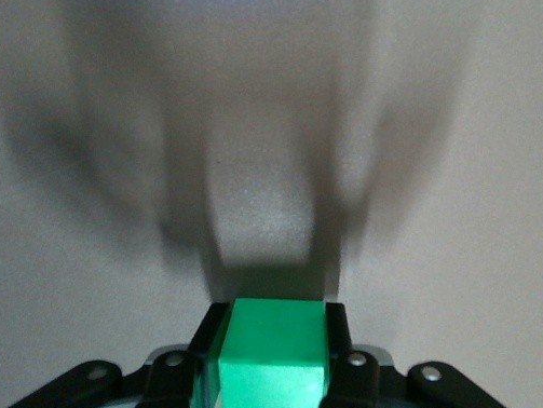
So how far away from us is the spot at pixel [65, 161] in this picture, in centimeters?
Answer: 14.1 cm
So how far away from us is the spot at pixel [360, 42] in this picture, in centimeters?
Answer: 11.6 cm
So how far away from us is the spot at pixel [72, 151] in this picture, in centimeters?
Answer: 13.9 cm
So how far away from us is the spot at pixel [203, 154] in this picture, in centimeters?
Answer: 13.7 cm
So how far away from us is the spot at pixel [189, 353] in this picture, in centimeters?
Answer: 12.6 cm
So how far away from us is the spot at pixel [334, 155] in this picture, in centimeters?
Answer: 13.5 cm
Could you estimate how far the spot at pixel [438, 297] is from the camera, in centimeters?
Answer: 16.2 cm
